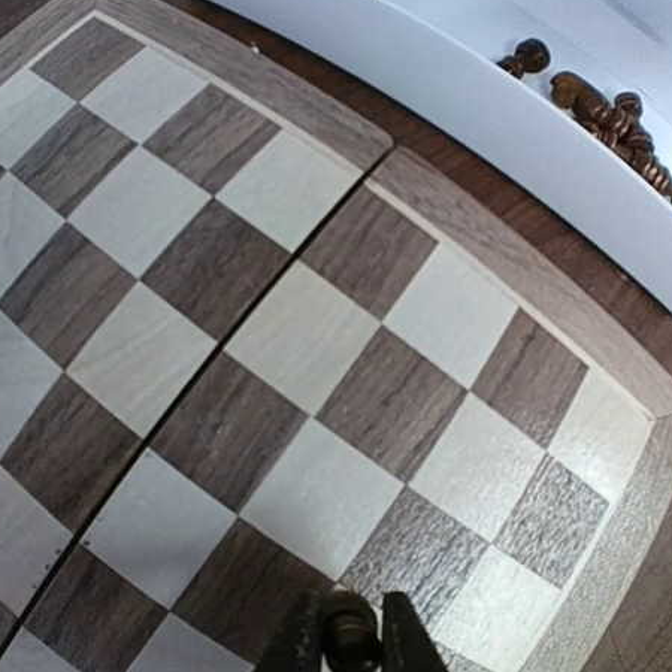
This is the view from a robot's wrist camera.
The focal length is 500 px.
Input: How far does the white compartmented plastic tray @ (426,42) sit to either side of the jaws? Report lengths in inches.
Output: Right: 0.9 inches
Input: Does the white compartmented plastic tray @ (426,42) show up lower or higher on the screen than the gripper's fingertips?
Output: Higher
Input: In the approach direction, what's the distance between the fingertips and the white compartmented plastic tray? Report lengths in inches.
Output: 4.4 inches
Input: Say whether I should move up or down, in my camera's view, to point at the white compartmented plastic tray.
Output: Up
